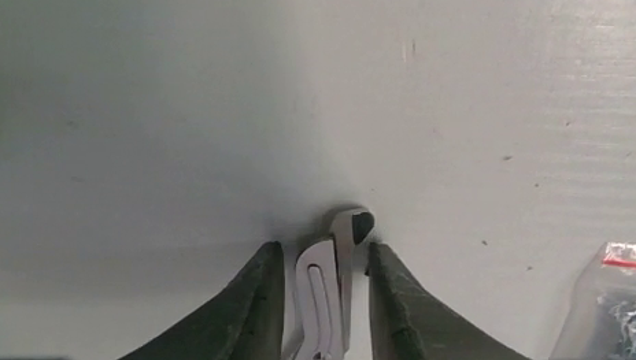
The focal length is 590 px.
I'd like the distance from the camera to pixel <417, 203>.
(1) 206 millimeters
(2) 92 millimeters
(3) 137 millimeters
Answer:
(3)
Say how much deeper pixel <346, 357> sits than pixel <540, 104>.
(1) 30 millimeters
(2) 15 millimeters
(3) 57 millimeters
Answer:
(3)
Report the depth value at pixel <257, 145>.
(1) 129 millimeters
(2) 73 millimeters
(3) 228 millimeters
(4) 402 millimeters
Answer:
(1)
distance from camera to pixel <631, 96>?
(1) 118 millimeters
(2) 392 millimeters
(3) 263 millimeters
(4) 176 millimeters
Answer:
(1)
